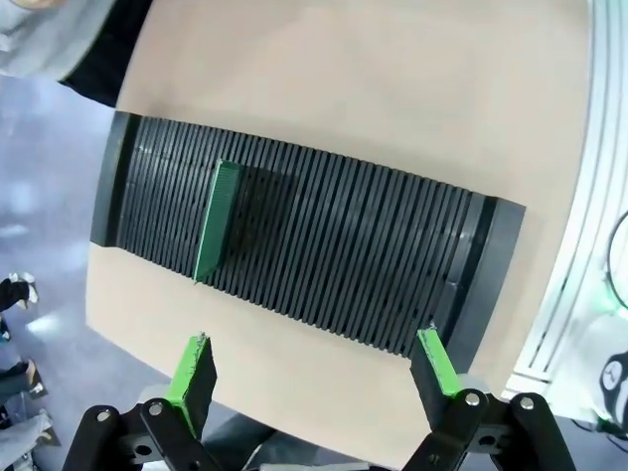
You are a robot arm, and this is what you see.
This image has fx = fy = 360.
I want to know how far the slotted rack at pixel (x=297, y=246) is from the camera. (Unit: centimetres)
37
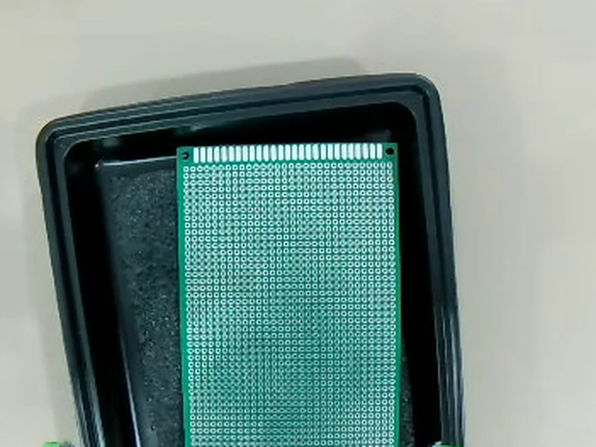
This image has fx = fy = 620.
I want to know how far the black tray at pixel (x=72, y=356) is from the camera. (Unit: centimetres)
20
